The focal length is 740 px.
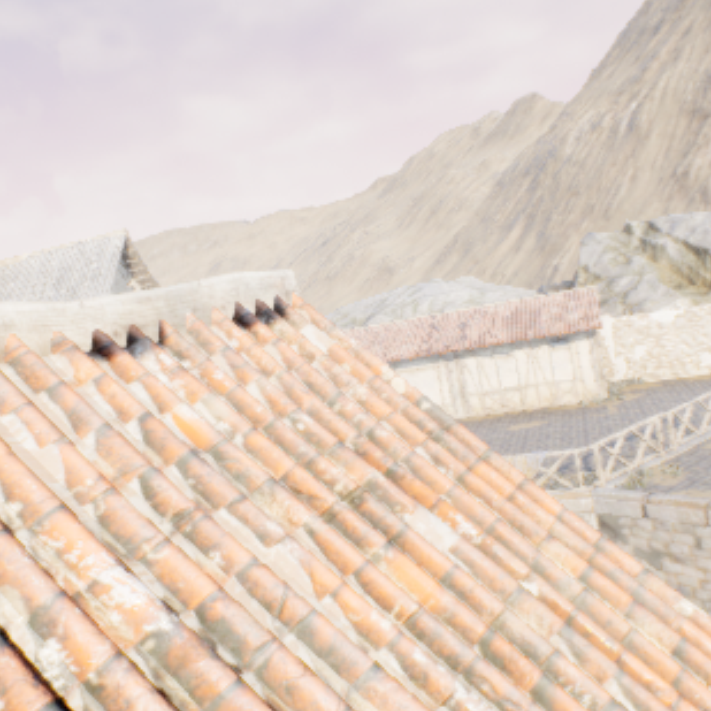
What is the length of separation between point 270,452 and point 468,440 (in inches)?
53.2

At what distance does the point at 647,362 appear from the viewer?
3292cm

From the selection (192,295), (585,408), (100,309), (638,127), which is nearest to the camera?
(100,309)

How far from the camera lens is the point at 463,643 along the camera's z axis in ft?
7.58

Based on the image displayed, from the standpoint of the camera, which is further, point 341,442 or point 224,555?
point 341,442

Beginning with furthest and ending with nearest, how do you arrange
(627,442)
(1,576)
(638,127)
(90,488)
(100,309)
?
(638,127), (627,442), (100,309), (90,488), (1,576)

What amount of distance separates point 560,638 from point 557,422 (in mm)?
26264

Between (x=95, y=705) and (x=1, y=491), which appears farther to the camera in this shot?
(x=1, y=491)

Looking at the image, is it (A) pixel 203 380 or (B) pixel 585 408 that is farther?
(B) pixel 585 408

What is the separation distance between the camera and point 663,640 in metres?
3.07

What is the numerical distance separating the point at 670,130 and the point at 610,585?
7326 centimetres

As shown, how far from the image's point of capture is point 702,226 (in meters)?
37.3

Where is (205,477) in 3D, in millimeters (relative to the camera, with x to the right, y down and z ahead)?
(-487, 395, 2335)

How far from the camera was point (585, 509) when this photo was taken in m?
18.6

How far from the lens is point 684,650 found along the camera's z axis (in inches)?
121

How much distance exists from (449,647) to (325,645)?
1.53 ft

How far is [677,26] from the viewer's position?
82045mm

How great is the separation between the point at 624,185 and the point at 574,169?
11.3 meters

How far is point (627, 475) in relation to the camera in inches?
777

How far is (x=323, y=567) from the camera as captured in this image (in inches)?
88.7

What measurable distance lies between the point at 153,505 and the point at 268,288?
6.19 ft

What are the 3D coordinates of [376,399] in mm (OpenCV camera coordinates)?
(86, 210, 3484)

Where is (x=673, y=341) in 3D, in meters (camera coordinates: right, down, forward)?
(13.49, -0.55, 32.58)
